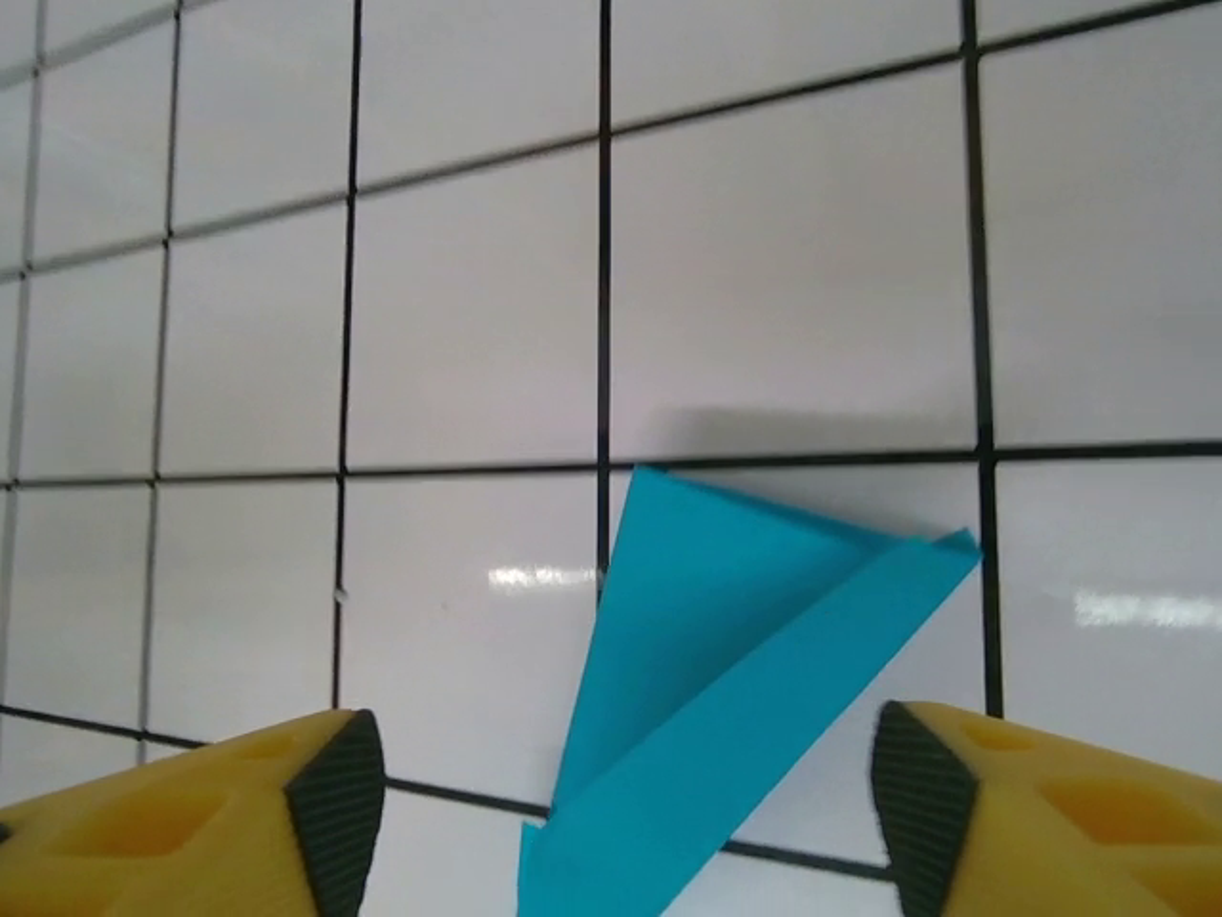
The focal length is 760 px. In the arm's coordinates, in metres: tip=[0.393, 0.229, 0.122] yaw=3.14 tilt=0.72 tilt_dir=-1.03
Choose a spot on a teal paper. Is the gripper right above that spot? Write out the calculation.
Teal paper: pixel (753, 612)
Going straight down, the gripper lands at: (788, 660)
Gap right in the picture ≈ -0.010 m
Gap up in the picture ≈ 0.011 m
Picture right, in the arm's axes = (cos(yaw), sin(yaw)) = (cos(3.14), sin(3.14)) = (-1.000, 0.002)
Picture up, in the arm's axes = (-sin(yaw), cos(yaw)) = (-0.002, -1.000)
Move = gap right × picture right + gap up × picture up = -0.010 × (-1.000, 0.002) + 0.011 × (-0.002, -1.000) = (0.010, -0.011) m
New position = tip + move = (0.393, 0.229) + (0.010, -0.011) = (0.403, 0.218) m
Distance to move = √(0.010² + (-0.011)²) = 0.015 m
Lined up (within 0.02 m)? 0.015 < 0.02, so yes
